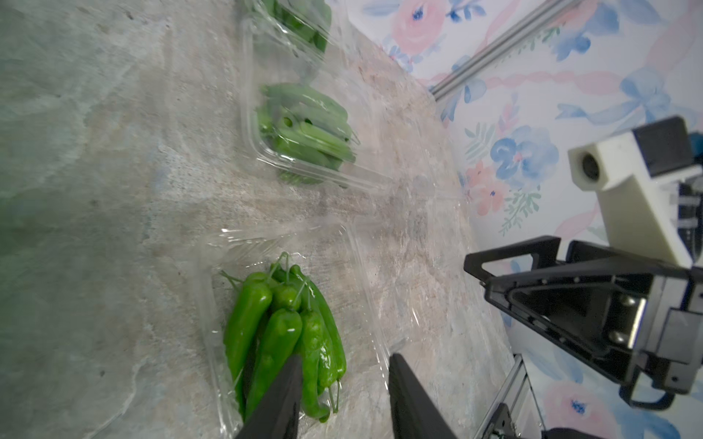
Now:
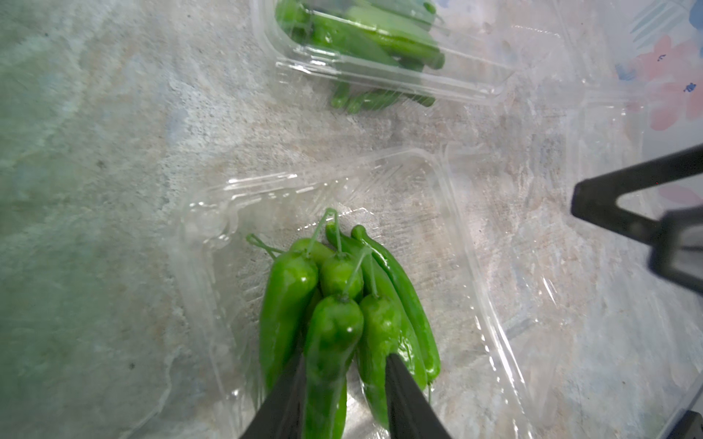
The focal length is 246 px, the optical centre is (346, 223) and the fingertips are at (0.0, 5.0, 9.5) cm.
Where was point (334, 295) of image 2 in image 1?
[284, 307]
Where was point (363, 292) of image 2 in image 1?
[299, 308]
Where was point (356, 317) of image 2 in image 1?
[298, 322]
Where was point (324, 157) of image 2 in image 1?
[272, 213]
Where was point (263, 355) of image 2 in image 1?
[227, 355]
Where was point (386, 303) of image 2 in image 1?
[316, 314]
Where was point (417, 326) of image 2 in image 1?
[333, 338]
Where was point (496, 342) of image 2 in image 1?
[384, 355]
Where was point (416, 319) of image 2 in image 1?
[332, 333]
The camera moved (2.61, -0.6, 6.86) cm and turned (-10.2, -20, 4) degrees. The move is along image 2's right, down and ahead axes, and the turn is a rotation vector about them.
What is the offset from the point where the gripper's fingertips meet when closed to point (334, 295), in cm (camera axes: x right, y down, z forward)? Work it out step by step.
Same point in image 1: (284, 307)
Lens distortion: small
Without the rotation = (284, 307) rotated by (10.2, 20, -4) degrees = (376, 260)
Disparity in x = 376 - 334 = 42 px
Pixels from centre = 376 - 346 = 30 px
Depth = (focal length * move right - pixels from centre * move ahead) / disparity = (246 * 2.61 - 30 * 6.86) / 42 = (642.06 - 205.8) / 42 = 436.26 / 42 = 10.4 cm
Right of the camera: about -0.5 cm
Down from the camera: about 2.8 cm
Offset = (right, down, depth) - fingertips = (-0.5, 2.8, 10.4) - (0.0, 5.0, 9.5) = (-0.5, -2.2, 0.9) cm
Between the fingers? no
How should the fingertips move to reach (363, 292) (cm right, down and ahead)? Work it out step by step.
Same point in image 1: (299, 308)
Lens distortion: small, but non-square pixels can throw off triangulation
Depth by eye: about 12.7 cm
Right of the camera: about 0.9 cm
Down from the camera: about 3.3 cm
Offset = (right, down, depth) - fingertips = (0.9, 3.3, 12.7) - (0.0, 5.0, 9.5) = (0.9, -1.7, 3.2) cm
Between the fingers? no
